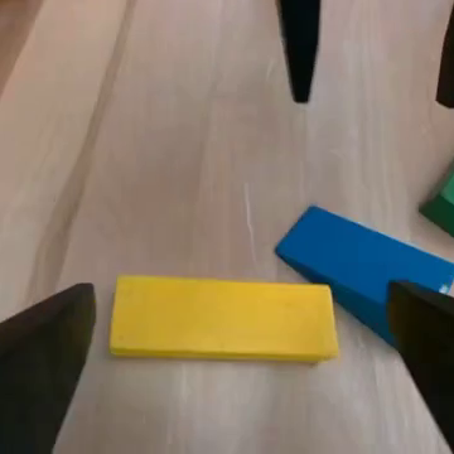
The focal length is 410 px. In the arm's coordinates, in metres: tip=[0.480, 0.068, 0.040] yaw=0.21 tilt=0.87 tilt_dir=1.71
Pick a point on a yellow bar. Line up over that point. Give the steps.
Yellow bar: pixel (209, 319)
Spot straight below the gripper: (224, 326)
Error right in the image ≈ -0.005 m
Error up in the image ≈ 0.002 m
Image right, in the arm's axes = (cos(yaw), sin(yaw)) = (cos(0.21), sin(0.21)) = (0.978, 0.208)
Image up, in the arm's axes = (-sin(yaw), cos(yaw)) = (-0.208, 0.978)
Move = error right * image right + error up * image up = -0.005 * (0.978, 0.208) + 0.002 * (-0.208, 0.978) = (-0.005, 0.001) m
Target = tip + move = (0.480, 0.068) + (-0.005, 0.001) = (0.475, 0.069) m
Length of the move = sqrt((-0.005)^2 + 0.001^2) = 0.005 m
Lined up to begin with (within 0.02 m)? 0.005 < 0.02, so yes
